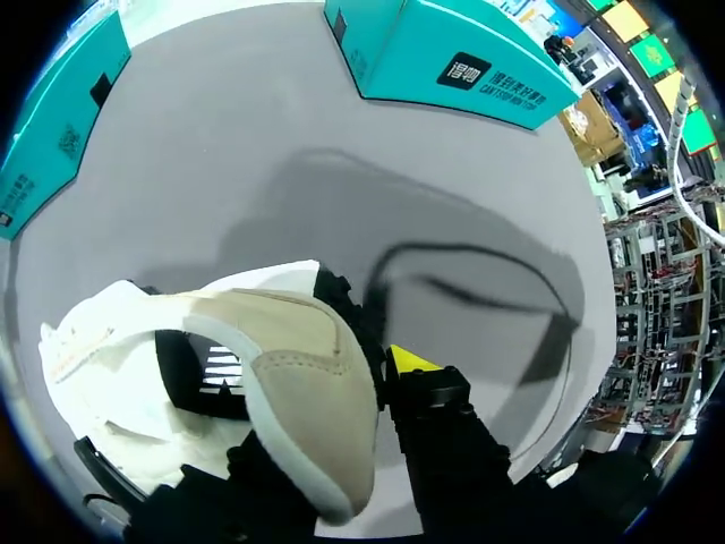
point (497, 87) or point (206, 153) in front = point (206, 153)
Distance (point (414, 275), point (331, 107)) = 196 mm
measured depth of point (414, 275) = 211 mm
